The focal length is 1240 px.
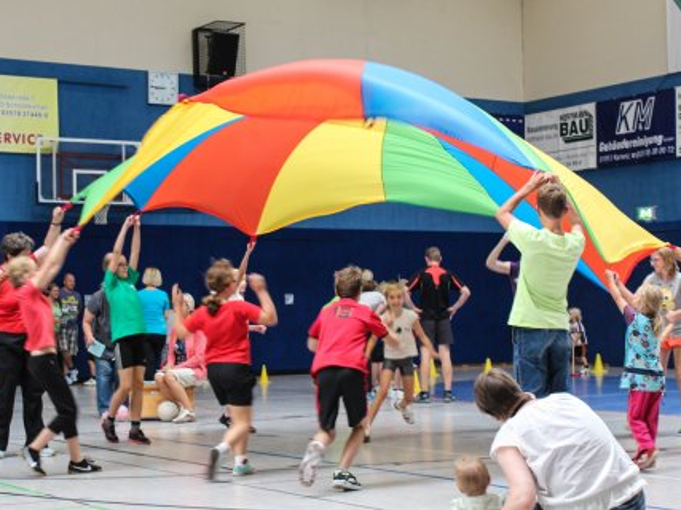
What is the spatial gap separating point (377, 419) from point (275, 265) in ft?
33.7

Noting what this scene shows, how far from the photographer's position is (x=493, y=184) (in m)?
11.0

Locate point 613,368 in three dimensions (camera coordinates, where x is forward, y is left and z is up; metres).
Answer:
(22.75, -4.96, -2.08)

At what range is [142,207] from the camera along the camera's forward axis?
1185 cm

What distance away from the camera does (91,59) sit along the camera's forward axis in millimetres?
20711

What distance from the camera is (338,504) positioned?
7.05 meters

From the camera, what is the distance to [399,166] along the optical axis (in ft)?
38.2

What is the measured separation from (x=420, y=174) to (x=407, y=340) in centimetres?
211

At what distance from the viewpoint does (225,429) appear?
11.8 m

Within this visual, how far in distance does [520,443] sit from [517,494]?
0.95ft

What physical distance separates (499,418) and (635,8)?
63.1 ft

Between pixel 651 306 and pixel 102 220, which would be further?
pixel 102 220

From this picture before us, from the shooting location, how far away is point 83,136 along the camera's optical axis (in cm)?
2061

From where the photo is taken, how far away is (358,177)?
1209cm

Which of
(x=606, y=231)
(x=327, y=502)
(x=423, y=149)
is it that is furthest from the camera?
(x=423, y=149)

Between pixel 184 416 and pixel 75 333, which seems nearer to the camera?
pixel 184 416

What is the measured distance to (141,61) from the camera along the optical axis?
2117 cm

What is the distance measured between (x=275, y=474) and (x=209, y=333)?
1064 millimetres

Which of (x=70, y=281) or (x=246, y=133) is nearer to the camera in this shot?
(x=246, y=133)

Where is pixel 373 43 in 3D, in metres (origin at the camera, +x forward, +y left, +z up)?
(23.67, -0.64, 4.02)

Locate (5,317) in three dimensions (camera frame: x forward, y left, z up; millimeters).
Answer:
(9303, 2529, -476)

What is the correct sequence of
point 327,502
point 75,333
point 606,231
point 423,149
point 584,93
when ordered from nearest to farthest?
point 327,502 → point 606,231 → point 423,149 → point 75,333 → point 584,93

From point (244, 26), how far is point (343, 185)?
10.6m
